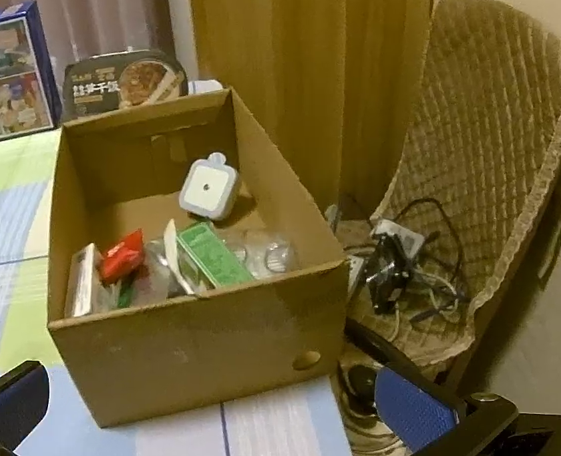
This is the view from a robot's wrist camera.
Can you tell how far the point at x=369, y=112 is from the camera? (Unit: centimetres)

Around 109 cm

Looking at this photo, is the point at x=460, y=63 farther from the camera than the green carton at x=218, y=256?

Yep

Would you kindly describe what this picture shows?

An open cardboard box holding assorted small items sits on a checked cloth, next to a covered chair with tangled cables on its seat.

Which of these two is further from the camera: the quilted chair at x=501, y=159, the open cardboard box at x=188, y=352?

The quilted chair

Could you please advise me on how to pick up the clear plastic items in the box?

Grip them gently, as thin plastic can crush easily.

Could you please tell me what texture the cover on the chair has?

A quilted texture

